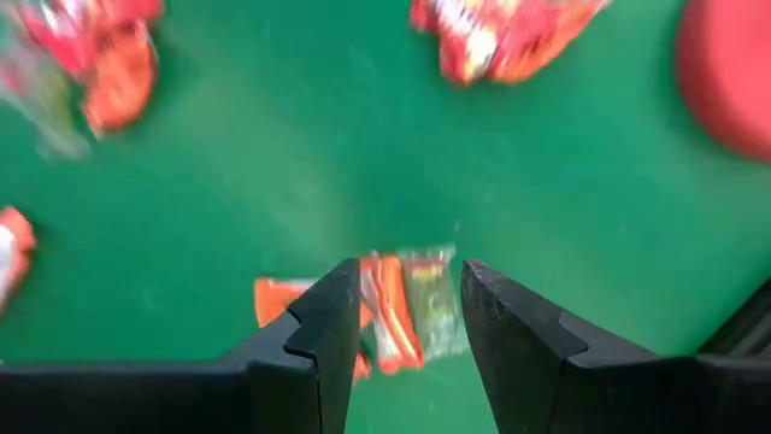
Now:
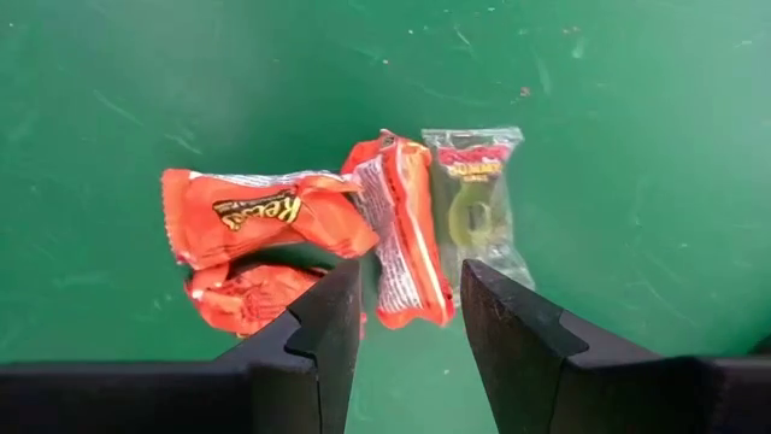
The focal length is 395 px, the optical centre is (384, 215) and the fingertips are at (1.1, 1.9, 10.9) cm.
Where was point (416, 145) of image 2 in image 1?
[392, 259]
